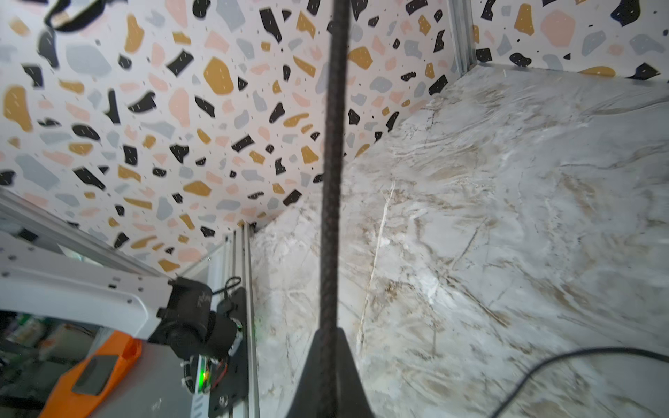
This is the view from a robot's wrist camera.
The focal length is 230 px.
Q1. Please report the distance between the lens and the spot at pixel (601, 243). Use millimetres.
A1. 256 millimetres

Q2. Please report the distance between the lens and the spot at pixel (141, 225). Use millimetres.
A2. 597 millimetres

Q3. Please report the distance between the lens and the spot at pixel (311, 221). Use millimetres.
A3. 535 millimetres

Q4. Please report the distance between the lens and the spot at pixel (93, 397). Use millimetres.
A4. 523 millimetres

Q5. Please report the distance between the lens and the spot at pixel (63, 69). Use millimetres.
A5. 422 millimetres

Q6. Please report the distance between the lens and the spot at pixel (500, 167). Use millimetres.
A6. 373 millimetres

